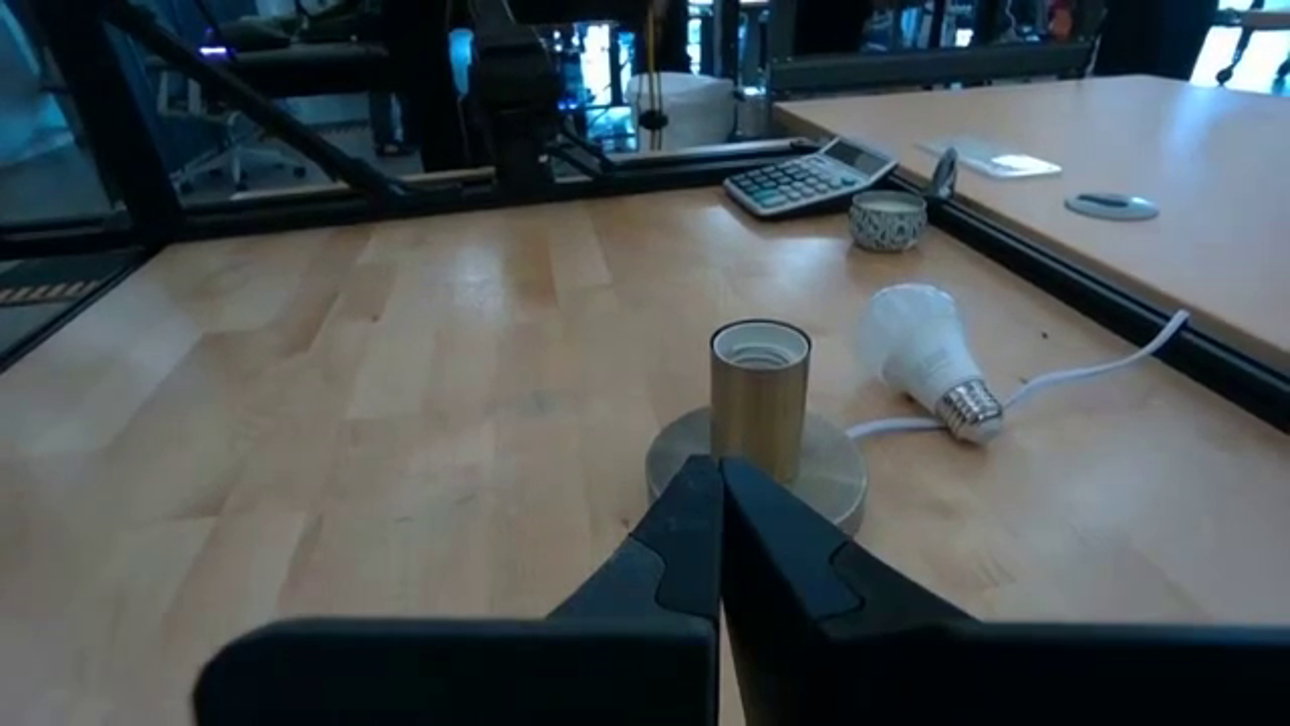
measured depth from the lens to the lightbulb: 13.2 in.
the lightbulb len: 3.4 in.
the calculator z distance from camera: 25.1 in.
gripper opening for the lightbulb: 1.7 in.
